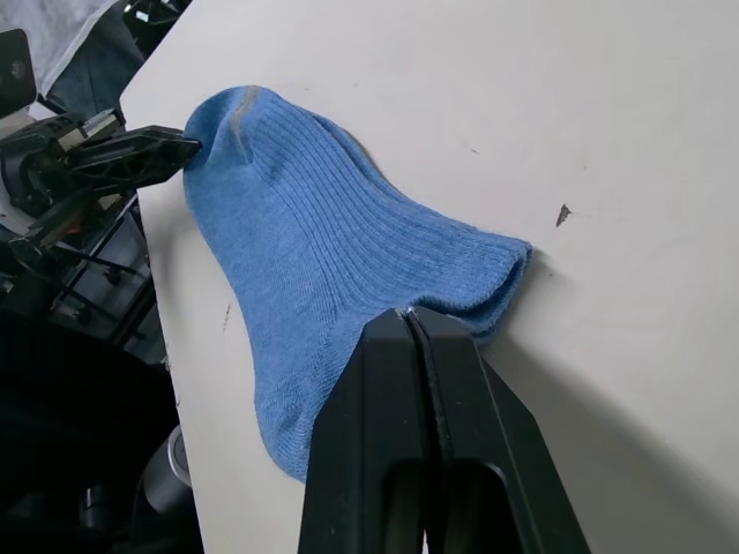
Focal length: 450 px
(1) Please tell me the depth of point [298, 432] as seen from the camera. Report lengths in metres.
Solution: 0.136
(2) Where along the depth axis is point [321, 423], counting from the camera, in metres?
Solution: 0.065
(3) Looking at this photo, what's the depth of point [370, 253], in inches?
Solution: 6.0
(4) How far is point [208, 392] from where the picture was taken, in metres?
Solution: 0.196
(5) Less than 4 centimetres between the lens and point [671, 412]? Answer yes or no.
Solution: no
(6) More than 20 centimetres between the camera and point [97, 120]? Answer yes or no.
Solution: yes
